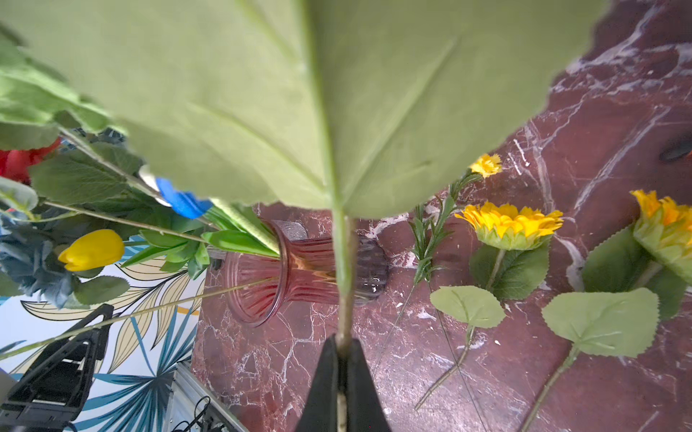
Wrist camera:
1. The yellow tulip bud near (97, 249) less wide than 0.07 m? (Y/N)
Y
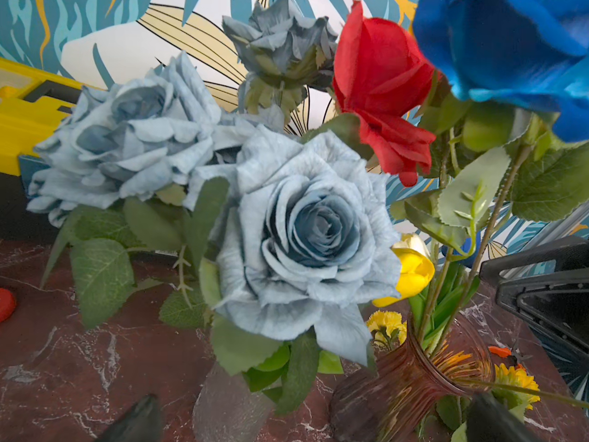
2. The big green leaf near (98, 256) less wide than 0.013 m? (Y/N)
N
